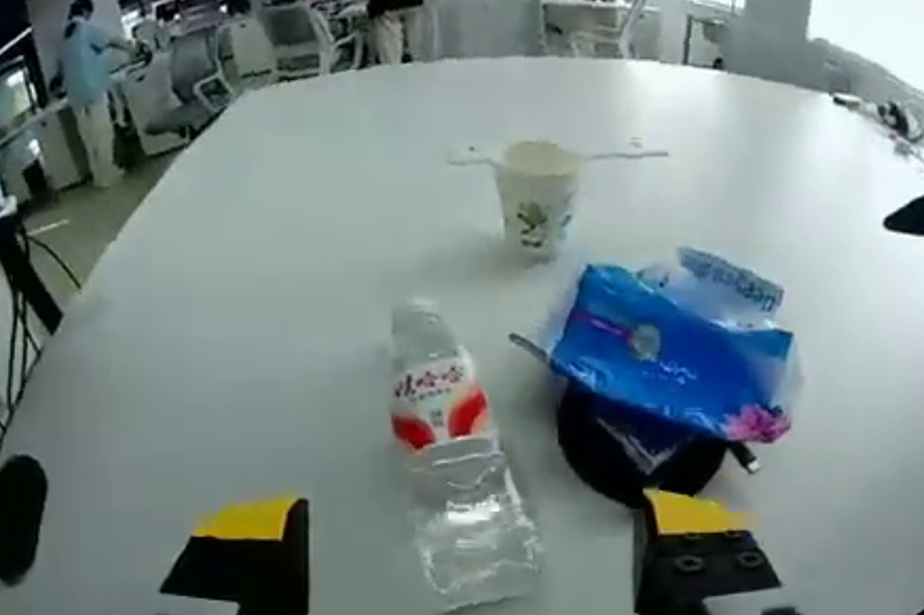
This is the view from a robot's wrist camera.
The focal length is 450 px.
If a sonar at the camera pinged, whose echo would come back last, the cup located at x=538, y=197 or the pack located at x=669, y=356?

the cup

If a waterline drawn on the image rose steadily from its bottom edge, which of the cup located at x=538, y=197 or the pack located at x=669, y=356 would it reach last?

the cup

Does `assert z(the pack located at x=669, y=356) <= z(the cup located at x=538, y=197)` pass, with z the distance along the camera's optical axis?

yes

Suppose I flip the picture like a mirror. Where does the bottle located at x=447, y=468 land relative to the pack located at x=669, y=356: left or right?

right

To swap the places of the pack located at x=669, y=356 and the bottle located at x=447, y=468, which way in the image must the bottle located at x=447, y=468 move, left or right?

right

